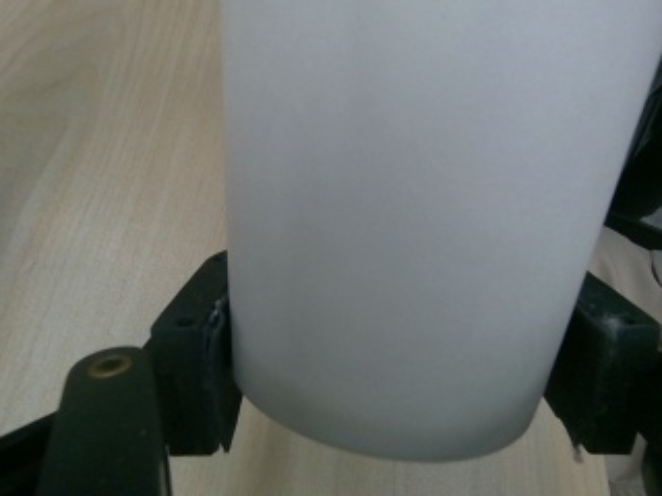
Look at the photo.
How much distance separates the camera from the spot at pixel x=530, y=391 in mm? 71 mm.
farther from camera: the spot at pixel x=259, y=317 than the spot at pixel x=259, y=463? Nope.
Would you say the spot at pixel x=13, y=267 sits under 100 mm away from the camera? Nope.
How far off is the spot at pixel x=379, y=408 from whoever took this picture in mm? 65 mm.
What's the distance from my viewpoint to the spot at pixel x=75, y=79 in mm? 189 mm.
